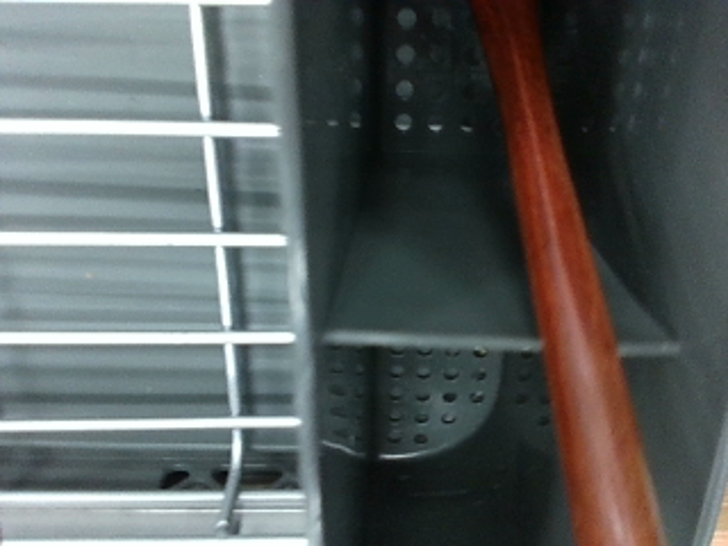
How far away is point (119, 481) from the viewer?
237mm

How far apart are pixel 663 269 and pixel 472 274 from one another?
28mm

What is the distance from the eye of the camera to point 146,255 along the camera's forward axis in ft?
0.683

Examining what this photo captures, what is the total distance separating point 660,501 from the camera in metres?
0.104

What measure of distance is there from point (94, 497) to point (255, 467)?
50 millimetres

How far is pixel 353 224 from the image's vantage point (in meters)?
0.128

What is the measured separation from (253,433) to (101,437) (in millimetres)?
50

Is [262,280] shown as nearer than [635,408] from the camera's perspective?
No

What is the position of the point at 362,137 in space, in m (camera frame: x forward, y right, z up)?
(0.143, -0.003, 0.028)

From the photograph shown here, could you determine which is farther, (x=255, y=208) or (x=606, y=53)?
(x=255, y=208)

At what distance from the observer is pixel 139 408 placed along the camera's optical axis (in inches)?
9.08

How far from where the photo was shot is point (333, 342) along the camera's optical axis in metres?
0.095

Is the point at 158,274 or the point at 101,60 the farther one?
the point at 158,274

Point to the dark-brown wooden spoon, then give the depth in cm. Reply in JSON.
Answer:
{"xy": [558, 274], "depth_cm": 8.9}

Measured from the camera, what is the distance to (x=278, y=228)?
20.1cm

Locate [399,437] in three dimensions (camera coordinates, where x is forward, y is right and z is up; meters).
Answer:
(0.217, 0.007, -0.052)

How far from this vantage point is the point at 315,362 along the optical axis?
89 millimetres

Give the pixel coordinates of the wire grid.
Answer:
(137, 240)

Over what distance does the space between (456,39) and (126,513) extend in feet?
0.535
